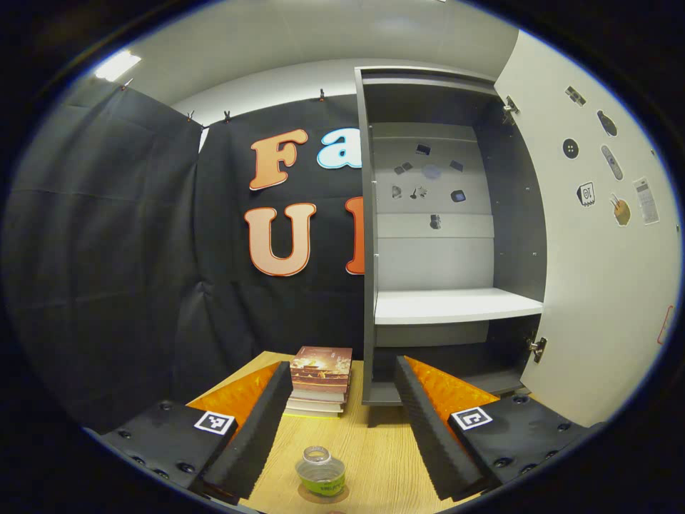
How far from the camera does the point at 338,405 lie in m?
0.464

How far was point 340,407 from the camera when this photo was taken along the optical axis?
1.528 feet

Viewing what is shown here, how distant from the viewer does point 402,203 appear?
670mm

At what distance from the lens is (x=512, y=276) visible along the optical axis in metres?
0.481

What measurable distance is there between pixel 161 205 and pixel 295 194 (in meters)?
0.595

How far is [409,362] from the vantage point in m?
0.133

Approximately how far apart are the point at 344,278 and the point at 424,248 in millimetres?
335

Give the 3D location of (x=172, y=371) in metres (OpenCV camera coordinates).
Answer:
(-0.719, 0.551, 0.644)

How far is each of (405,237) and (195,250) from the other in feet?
2.958

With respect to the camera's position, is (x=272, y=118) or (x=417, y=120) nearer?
(x=417, y=120)

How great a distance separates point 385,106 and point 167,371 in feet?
4.442

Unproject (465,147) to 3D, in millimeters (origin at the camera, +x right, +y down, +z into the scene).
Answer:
(418, -421, 607)

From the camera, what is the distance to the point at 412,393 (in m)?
0.097

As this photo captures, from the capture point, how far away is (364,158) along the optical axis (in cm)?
36.9

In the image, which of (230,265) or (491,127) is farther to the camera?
(230,265)

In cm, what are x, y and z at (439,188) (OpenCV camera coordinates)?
(30.4, -24.3, 64.2)

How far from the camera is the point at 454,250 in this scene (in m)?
0.627

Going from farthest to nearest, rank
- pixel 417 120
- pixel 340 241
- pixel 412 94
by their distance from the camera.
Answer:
pixel 340 241 → pixel 417 120 → pixel 412 94

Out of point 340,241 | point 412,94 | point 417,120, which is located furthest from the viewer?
point 340,241

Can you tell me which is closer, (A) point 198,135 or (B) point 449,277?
(B) point 449,277

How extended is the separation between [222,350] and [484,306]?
1.133 metres

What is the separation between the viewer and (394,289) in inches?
26.48

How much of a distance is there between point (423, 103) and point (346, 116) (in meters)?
0.520
